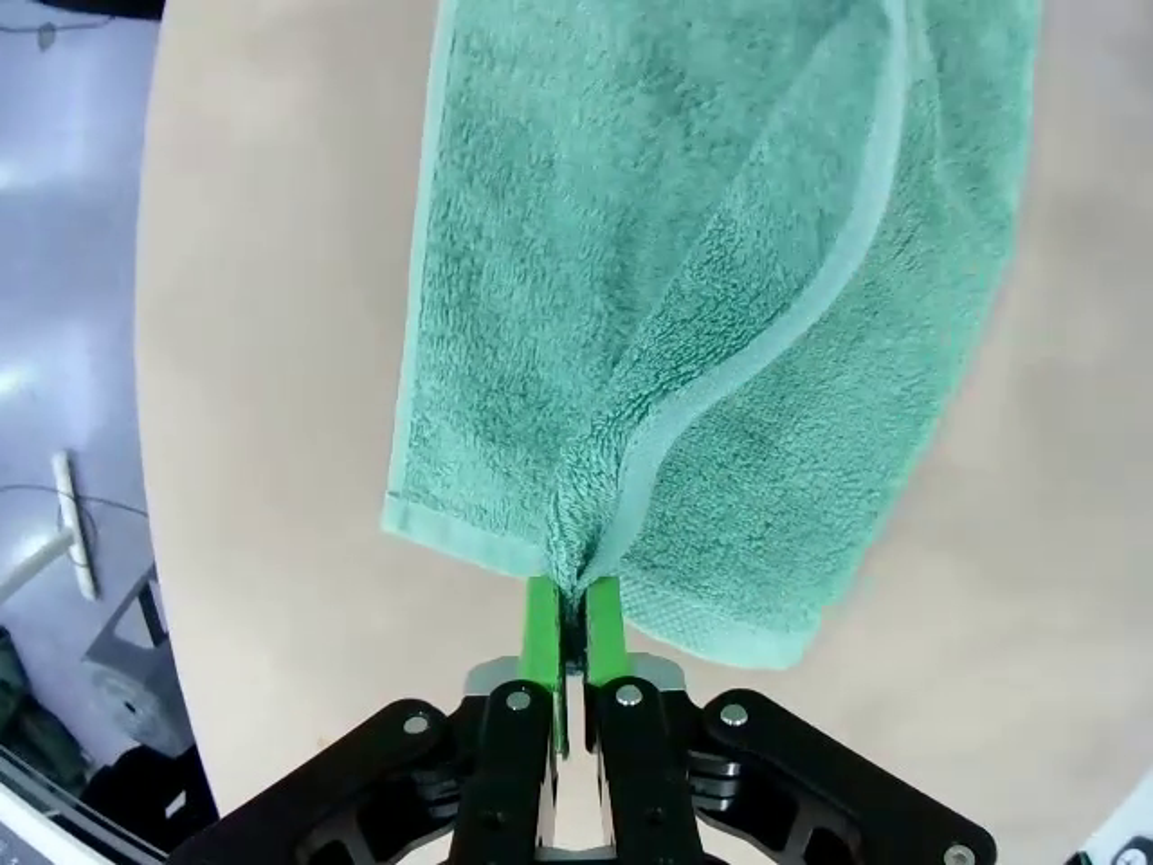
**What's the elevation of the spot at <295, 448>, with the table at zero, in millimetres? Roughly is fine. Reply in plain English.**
Measured up from the table, the spot at <295, 448> is at 0 mm.

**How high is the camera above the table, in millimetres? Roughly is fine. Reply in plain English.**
The camera is 204 mm above the table.

